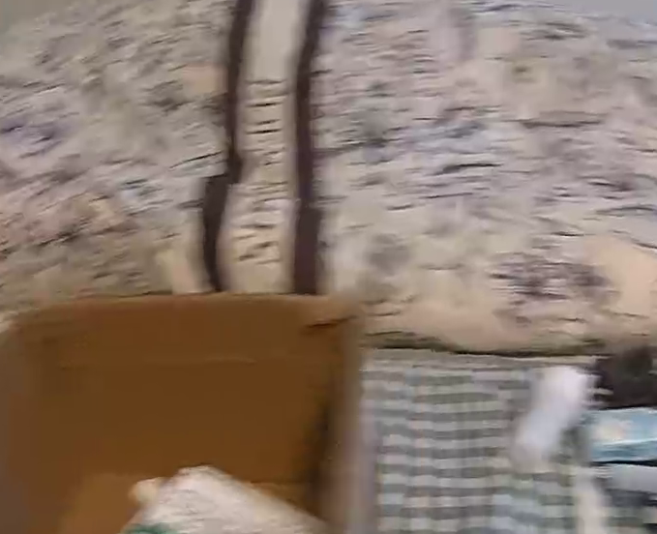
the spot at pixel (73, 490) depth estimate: 38cm
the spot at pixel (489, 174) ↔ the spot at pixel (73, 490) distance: 53cm
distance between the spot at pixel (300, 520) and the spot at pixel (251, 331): 12cm
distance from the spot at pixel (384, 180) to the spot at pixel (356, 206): 7cm
